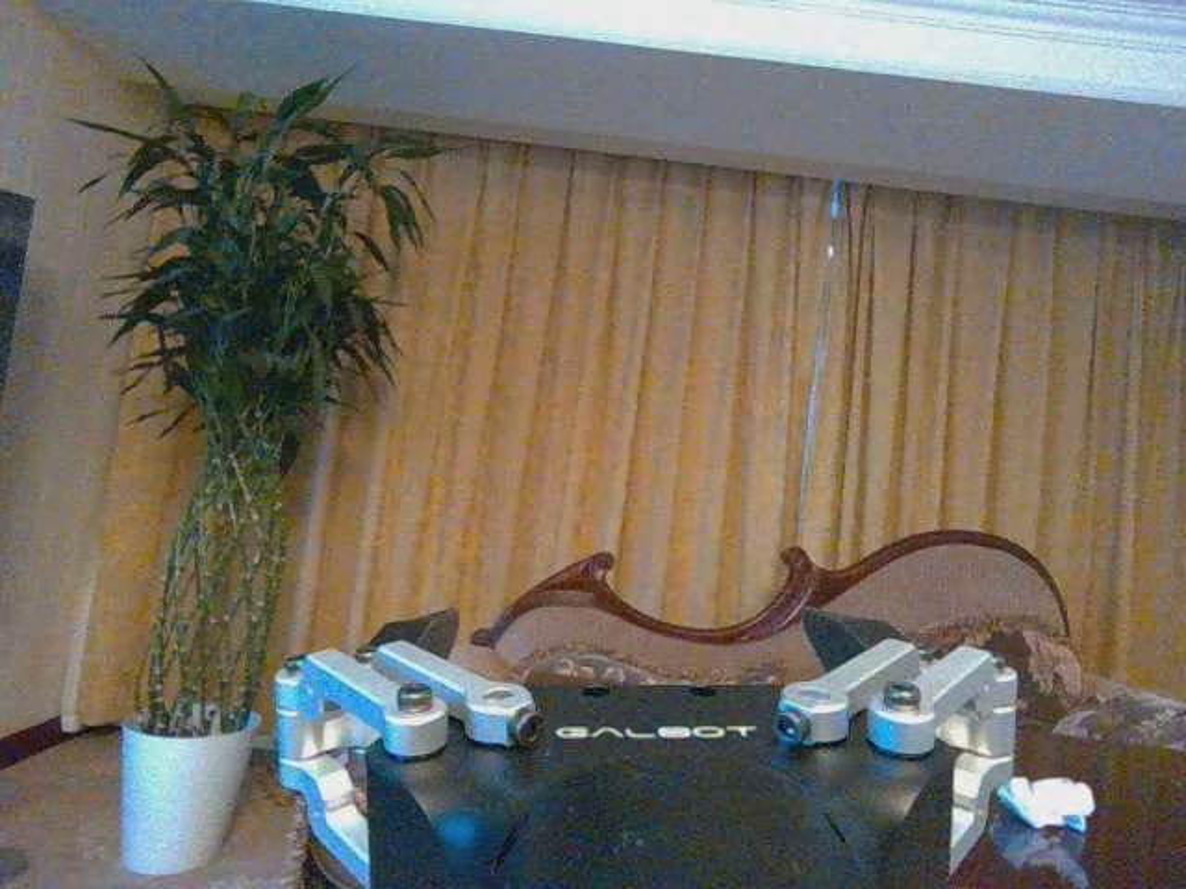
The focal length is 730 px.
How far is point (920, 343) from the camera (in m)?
2.687
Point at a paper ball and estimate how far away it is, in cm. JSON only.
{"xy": [1047, 802], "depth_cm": 59.2}
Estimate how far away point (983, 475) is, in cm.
265.1
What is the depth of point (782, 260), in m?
2.677
